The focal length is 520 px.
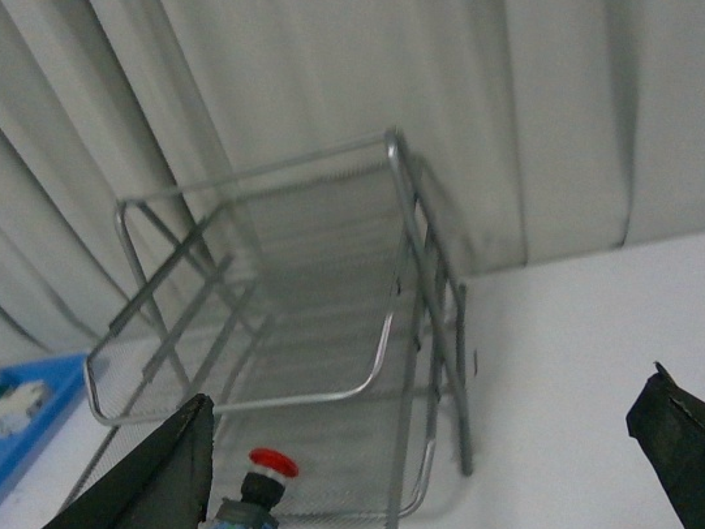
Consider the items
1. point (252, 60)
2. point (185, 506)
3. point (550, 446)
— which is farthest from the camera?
point (252, 60)

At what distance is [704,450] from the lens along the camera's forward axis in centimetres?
7.9

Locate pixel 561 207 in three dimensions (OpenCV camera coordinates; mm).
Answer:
(239, -65, 591)

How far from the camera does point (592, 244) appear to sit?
0.616 meters

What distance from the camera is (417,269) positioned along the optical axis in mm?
424

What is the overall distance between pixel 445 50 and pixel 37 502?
2.152ft

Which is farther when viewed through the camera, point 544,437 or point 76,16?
point 76,16

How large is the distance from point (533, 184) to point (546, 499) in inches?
13.12

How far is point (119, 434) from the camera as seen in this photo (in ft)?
1.419

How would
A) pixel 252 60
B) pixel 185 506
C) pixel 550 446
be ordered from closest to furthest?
pixel 185 506 → pixel 550 446 → pixel 252 60

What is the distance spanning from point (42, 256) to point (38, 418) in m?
0.217

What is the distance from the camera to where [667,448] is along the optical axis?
0.088 m

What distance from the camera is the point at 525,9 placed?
0.484 metres

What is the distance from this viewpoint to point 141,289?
47.9 centimetres

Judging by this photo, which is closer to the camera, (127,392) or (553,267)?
(127,392)

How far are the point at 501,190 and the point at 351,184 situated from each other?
0.171 m

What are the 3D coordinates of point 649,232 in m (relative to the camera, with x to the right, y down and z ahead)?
(0.345, -0.037, 0.594)

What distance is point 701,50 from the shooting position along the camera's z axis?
18.83 inches

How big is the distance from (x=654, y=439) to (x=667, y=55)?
512 millimetres

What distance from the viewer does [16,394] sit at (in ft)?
2.401

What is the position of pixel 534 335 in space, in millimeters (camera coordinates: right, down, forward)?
(193, 75, 542)

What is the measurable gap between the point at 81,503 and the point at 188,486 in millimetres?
19

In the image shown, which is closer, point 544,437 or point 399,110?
point 544,437
